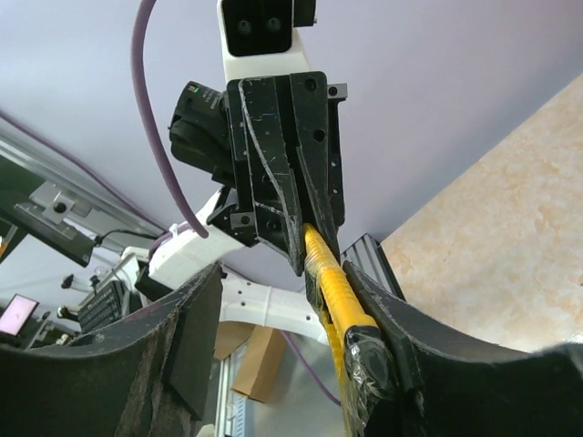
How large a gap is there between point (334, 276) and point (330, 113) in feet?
0.498

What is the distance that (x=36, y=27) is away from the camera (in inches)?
23.20

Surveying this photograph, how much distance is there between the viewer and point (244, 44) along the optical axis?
0.225 m

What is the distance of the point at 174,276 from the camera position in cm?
48.6

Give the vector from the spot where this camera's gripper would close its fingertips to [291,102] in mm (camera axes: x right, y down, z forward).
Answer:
(4, -91, 63)

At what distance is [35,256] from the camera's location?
9.823 feet

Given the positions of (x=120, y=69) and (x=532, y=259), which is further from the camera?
(x=120, y=69)

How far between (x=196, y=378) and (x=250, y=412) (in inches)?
32.73

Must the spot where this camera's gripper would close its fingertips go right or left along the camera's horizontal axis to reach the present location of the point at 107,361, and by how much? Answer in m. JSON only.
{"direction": "left", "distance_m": 0.025}

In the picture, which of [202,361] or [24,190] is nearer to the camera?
[202,361]

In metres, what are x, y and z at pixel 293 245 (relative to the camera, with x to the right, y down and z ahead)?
(0.001, 0.012, 0.178)

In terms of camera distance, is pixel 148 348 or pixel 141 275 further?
pixel 141 275

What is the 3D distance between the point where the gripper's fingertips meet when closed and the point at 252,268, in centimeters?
77.9

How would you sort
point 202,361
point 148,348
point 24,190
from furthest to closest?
1. point 24,190
2. point 202,361
3. point 148,348

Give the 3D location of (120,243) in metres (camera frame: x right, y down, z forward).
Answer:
(-0.407, 0.052, 0.846)

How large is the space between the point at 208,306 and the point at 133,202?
0.747 m

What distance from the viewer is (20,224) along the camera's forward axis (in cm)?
66.4

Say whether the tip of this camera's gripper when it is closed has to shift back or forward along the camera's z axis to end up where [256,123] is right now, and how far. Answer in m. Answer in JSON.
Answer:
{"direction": "forward", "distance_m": 0.055}

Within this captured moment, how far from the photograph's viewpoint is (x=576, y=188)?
53.0cm

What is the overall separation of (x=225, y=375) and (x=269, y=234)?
2.986 feet

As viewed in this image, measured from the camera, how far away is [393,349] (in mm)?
79

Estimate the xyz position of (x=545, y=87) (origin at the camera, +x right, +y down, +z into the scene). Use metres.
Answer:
(0.495, -0.261, 0.688)

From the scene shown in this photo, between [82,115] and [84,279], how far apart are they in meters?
2.985

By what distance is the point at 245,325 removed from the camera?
38.94 inches

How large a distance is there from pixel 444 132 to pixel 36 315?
12.177 ft

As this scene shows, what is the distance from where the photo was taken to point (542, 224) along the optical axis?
54.1 cm

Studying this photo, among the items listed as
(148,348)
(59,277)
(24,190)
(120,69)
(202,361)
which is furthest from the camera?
(59,277)
